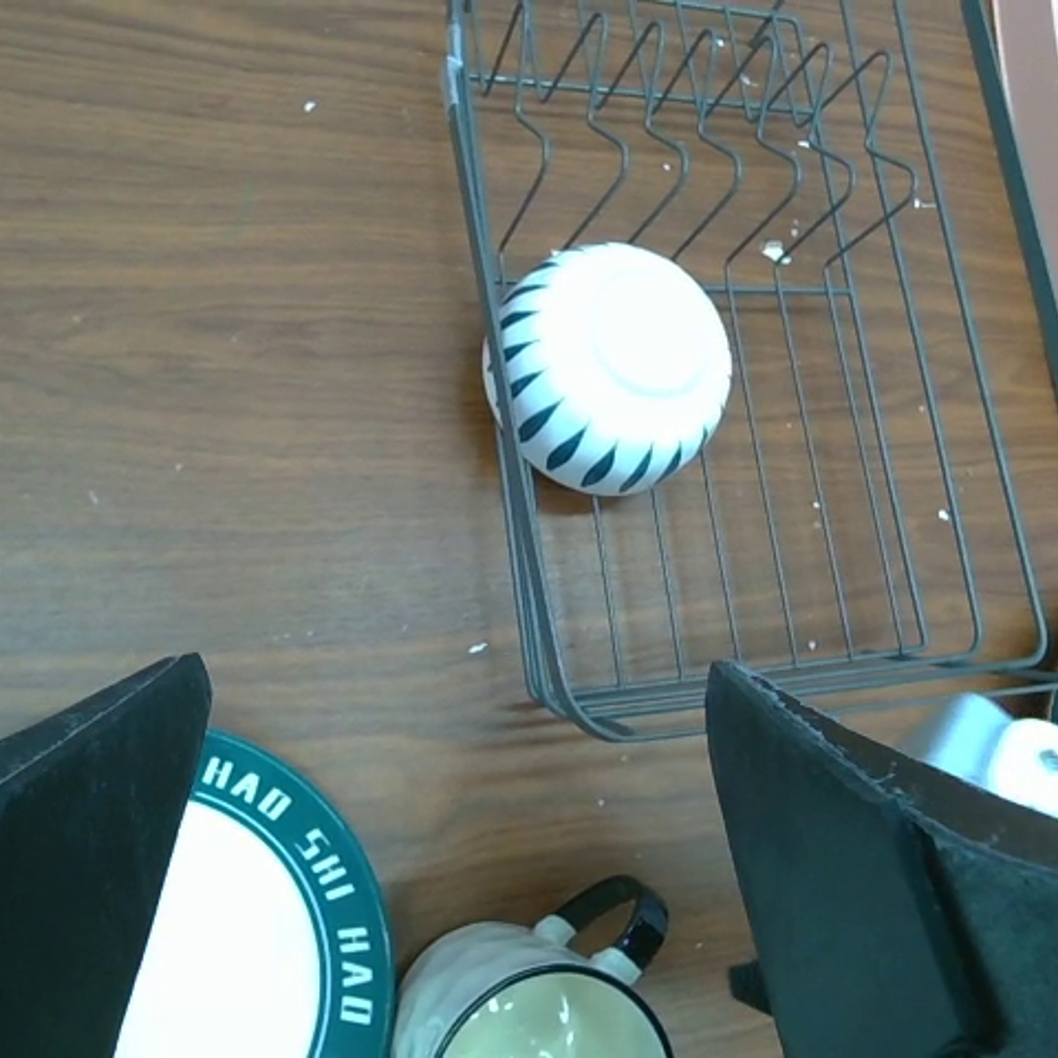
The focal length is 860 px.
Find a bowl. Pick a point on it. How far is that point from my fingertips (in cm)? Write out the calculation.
Where the fingertips would meet: pixel (453, 678), depth ≈ 14.8 cm
Bowl: pixel (616, 353), depth ≈ 34.6 cm
Forward = object depth - fingertip depth = 34.6 - 14.8 = 19.8 cm
Right of the fingertips ≈ 5.4 cm
Down from the fingertips ≈ -9.8 cm
Total distance = √(forward² + right² + down²) = √(19.8² + 5.4² + (-9.8)²) = 22.7 cm
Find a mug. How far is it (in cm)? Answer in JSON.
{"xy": [499, 990], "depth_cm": 27.4}
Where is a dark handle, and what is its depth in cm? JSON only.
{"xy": [646, 931], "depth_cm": 30.3}
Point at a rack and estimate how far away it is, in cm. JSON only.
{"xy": [843, 549], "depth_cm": 44.8}
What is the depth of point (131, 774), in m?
0.12
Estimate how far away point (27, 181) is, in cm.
37.1
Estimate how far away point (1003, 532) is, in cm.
48.1
